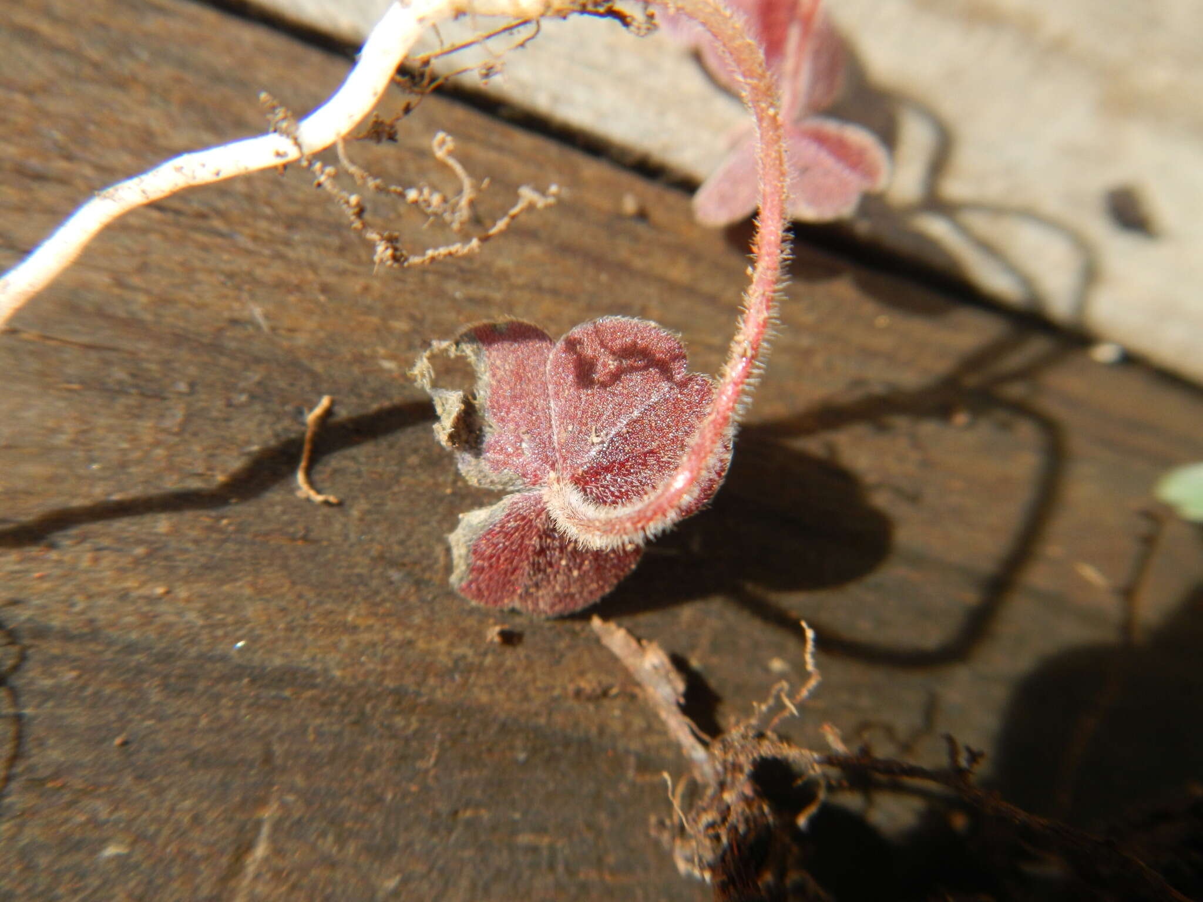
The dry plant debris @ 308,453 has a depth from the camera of 4.8 centimetres.
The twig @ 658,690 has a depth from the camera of 5.1 centimetres.
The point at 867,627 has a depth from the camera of 5.9 centimetres.
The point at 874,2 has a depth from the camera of 6.2 centimetres.
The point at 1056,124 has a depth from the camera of 6.6 centimetres.
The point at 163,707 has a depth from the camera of 4.3 centimetres.
